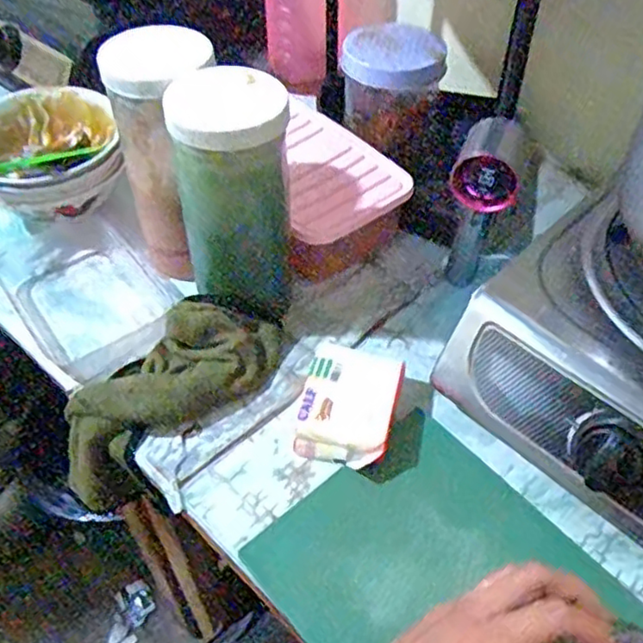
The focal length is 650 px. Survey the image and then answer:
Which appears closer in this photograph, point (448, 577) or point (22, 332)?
point (448, 577)

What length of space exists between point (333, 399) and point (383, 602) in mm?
151

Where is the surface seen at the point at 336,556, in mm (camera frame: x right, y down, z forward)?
(11, 166, 460)

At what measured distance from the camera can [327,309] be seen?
0.613 metres

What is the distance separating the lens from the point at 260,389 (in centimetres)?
55.2

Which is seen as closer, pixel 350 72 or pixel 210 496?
pixel 210 496

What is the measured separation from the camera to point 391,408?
51.0cm

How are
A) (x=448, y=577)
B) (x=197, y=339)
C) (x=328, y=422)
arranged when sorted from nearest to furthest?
(x=448, y=577) → (x=328, y=422) → (x=197, y=339)

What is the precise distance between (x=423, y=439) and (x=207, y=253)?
23.4cm

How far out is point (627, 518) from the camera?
0.443 meters

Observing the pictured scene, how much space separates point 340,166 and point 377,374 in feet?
0.819

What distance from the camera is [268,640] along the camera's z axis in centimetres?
60.2

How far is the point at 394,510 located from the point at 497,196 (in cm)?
27.7

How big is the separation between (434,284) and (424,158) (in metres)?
0.158

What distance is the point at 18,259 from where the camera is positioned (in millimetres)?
665

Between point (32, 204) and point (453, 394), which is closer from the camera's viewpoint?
point (453, 394)

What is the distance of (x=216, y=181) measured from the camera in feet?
1.562

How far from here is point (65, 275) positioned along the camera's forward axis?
0.664 metres

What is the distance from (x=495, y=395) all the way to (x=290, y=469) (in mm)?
167

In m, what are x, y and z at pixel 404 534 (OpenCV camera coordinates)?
(0.060, 0.155, 0.470)

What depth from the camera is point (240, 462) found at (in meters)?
0.511

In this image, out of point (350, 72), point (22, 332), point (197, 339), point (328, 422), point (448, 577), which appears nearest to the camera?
point (448, 577)

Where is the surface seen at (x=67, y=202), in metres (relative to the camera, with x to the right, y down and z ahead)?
(-0.255, -0.119, 0.659)
